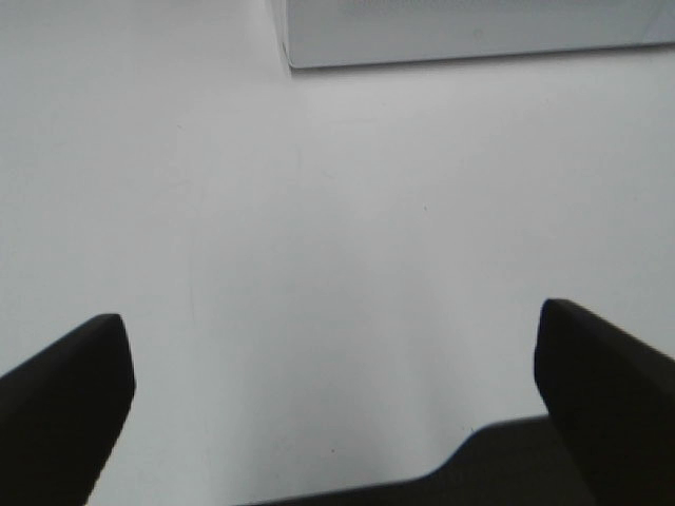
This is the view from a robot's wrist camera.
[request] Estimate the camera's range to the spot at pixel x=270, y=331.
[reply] 13.9 in
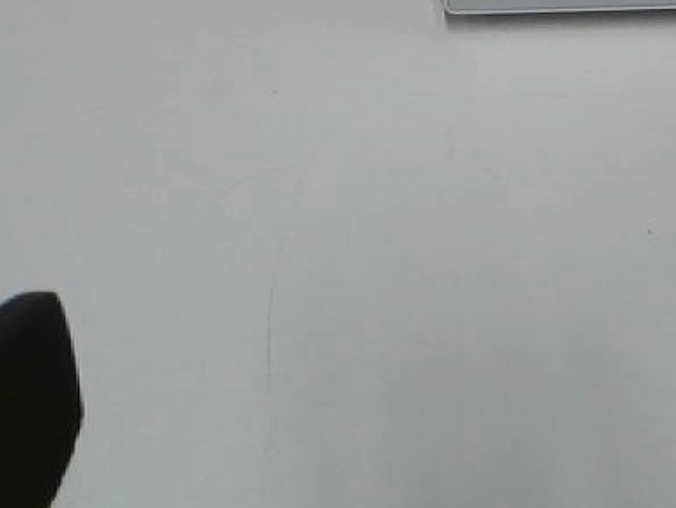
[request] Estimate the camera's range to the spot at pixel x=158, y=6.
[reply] 21.6 in
